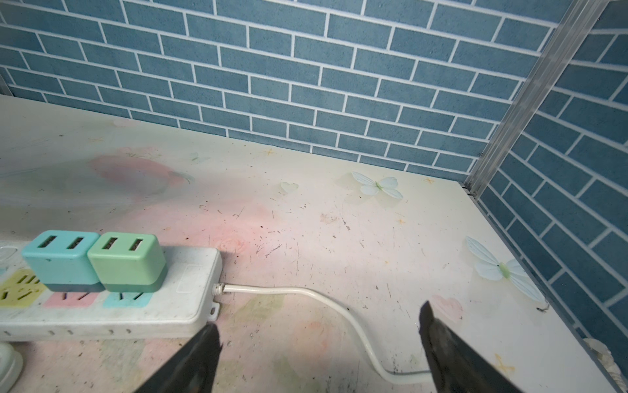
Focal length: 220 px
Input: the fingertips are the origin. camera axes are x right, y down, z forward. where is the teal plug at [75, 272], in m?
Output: (-0.190, -0.002, 0.078)
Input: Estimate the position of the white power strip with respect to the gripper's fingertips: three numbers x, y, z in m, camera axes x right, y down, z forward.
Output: (-0.124, 0.034, 0.092)
